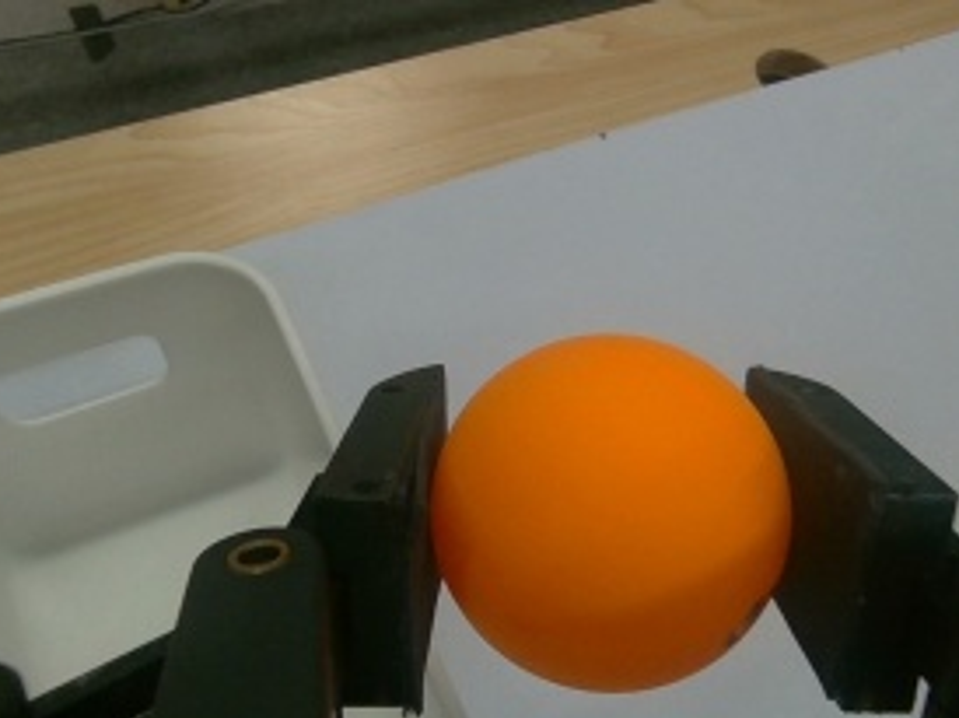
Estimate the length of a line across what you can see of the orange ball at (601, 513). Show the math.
True size: about 4.1 cm
Edge pixels: (432, 513), (789, 513)
Size in pixels = 789 - 432 = 357 px
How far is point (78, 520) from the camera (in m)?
0.225
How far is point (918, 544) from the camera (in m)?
0.073
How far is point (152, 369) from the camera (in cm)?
27.3
